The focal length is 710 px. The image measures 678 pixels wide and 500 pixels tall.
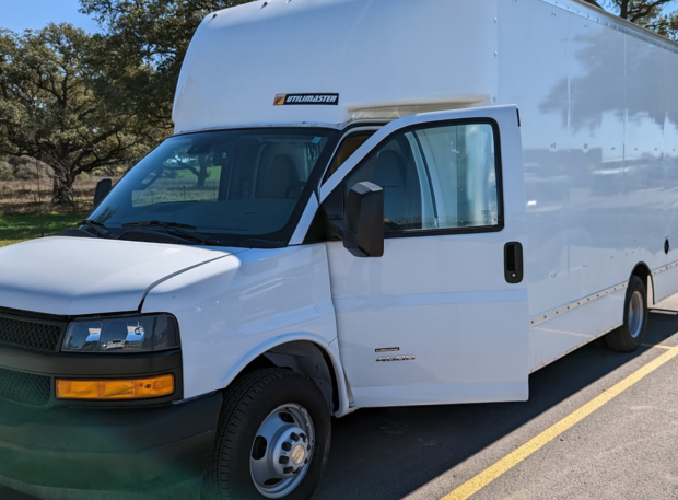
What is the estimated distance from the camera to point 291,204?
4057 millimetres

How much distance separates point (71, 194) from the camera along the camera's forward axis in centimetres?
3728

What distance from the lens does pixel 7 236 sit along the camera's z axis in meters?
21.4

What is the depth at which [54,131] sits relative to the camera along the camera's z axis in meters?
34.8

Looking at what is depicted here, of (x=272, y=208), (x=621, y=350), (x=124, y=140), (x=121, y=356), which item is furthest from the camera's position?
(x=124, y=140)

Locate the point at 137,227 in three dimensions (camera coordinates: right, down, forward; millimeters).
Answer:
(-1194, -136, 4127)

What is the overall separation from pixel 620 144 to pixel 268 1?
3429mm

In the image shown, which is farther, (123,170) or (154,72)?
(123,170)

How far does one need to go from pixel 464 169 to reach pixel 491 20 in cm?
99

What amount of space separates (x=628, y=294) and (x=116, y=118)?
27447 mm

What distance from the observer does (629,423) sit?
527cm

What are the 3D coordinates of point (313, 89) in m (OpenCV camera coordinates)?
(-0.17, -1.07, 4.67)

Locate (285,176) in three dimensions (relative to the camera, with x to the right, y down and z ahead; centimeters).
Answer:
(-32, -45, 427)

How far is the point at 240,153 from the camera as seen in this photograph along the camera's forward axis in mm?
4607

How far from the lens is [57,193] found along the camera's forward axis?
35619 millimetres

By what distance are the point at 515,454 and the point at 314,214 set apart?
2.13 meters

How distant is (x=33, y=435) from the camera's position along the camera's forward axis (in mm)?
3052

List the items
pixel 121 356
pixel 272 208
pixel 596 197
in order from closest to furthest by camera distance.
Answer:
pixel 121 356 → pixel 272 208 → pixel 596 197

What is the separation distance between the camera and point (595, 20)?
609 cm

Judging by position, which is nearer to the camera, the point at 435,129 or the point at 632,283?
the point at 435,129

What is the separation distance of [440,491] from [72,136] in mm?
34818

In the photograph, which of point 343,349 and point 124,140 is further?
point 124,140

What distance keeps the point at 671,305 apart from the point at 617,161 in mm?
4070
